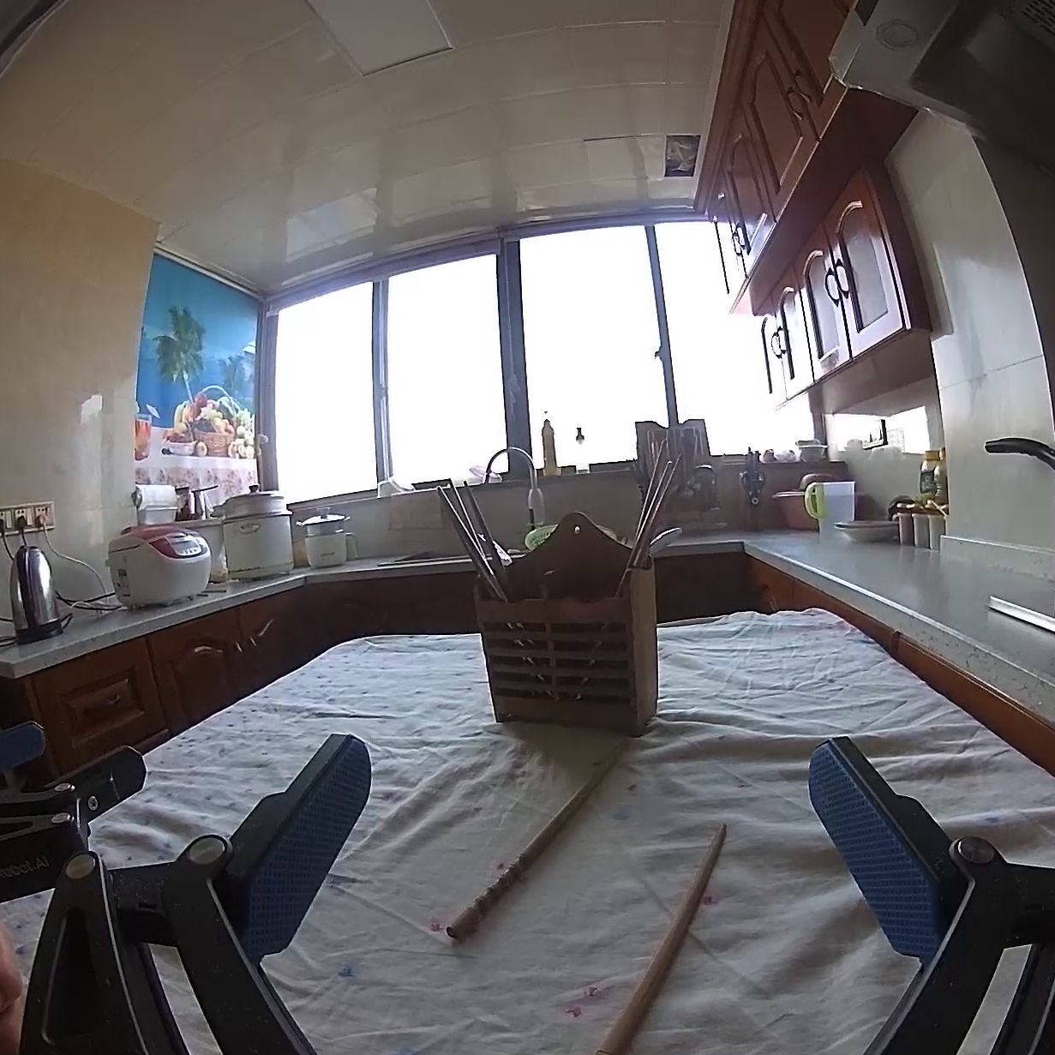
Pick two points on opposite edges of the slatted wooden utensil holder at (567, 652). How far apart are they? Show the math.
Real size ≈ 18.2 cm
Edges: (563, 520), (569, 723)
Size in pixels = √((569 - 563)² + (723 - 520)²) = 203 px
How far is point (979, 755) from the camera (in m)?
0.28
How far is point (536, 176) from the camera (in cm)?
167.5
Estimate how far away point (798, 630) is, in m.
0.65
